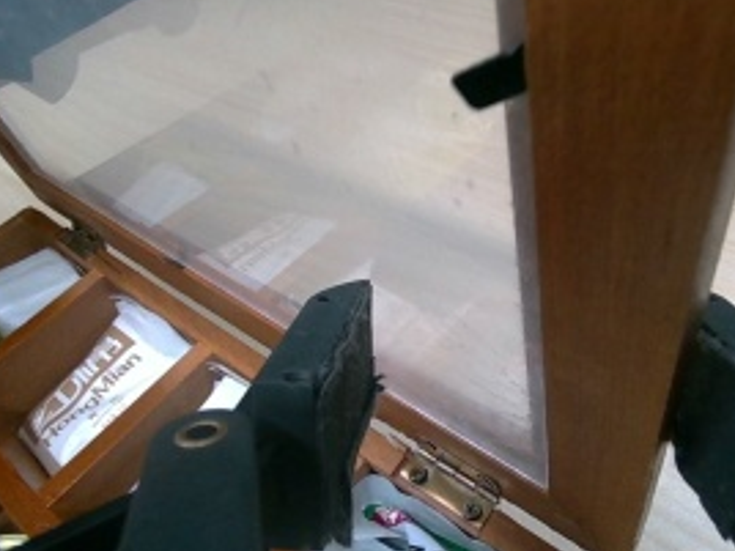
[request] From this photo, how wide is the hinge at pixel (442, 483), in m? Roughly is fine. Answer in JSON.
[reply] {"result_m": 0.01}
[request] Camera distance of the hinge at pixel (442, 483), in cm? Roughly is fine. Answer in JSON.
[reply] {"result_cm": 14}
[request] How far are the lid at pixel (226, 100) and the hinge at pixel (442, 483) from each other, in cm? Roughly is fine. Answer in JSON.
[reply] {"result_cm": 9}
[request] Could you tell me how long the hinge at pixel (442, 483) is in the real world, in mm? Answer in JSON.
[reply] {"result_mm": 24}
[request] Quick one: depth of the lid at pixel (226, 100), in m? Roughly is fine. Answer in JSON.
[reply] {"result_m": 0.09}
